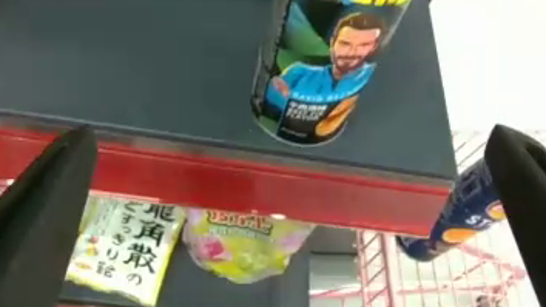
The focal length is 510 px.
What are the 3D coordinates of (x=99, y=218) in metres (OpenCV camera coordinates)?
(-0.232, 0.087, 0.661)

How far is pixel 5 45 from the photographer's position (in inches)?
12.44

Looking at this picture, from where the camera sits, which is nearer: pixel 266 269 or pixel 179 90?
pixel 179 90

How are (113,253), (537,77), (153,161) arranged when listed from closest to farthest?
1. (153,161)
2. (113,253)
3. (537,77)

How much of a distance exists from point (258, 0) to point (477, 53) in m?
1.669

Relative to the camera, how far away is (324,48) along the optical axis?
0.241 meters

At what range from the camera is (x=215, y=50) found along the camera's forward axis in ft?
1.125

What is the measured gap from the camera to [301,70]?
0.257 meters

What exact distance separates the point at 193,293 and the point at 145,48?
41.7cm

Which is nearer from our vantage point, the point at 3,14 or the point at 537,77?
the point at 3,14

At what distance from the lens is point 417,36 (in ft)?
1.258

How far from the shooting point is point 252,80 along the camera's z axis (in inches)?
13.07

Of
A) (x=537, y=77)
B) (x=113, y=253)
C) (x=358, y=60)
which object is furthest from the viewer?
(x=537, y=77)

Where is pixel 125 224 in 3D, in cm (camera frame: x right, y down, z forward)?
(-19.8, 9.6, 66.6)

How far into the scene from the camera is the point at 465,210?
551 mm

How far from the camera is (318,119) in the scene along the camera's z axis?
11.32 inches

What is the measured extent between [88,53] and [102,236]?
386mm

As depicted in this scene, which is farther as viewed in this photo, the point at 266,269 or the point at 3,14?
the point at 266,269

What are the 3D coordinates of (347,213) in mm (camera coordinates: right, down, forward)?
(47, 39, 328)

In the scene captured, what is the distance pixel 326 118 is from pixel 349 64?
4.6 centimetres

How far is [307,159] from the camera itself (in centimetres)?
30.5

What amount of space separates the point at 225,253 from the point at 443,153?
1.218 ft

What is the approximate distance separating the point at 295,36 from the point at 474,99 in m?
1.634
